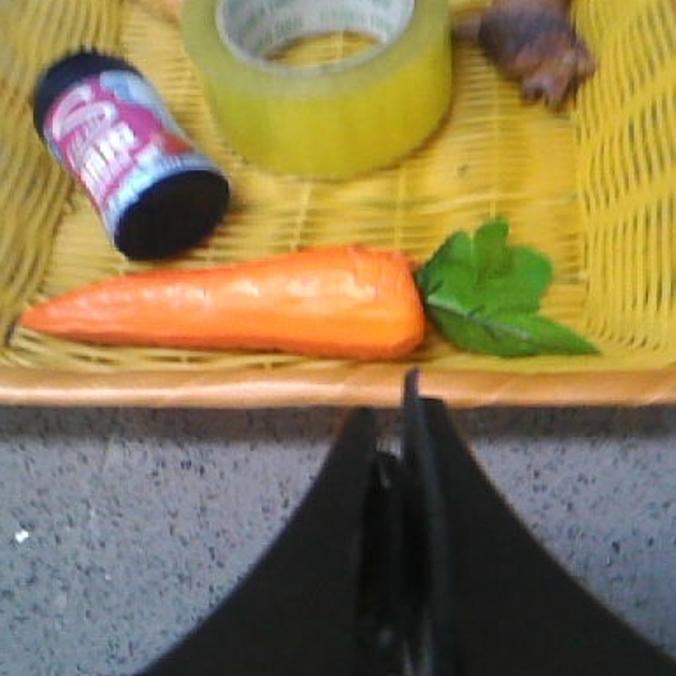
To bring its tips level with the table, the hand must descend 18 centimetres.
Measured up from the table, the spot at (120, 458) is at 0 centimetres.
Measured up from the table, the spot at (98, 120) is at 5 centimetres.
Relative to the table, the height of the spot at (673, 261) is 4 centimetres.
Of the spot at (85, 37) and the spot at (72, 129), the spot at (72, 129) is higher.
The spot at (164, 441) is 0 centimetres above the table.
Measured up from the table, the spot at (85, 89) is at 6 centimetres.
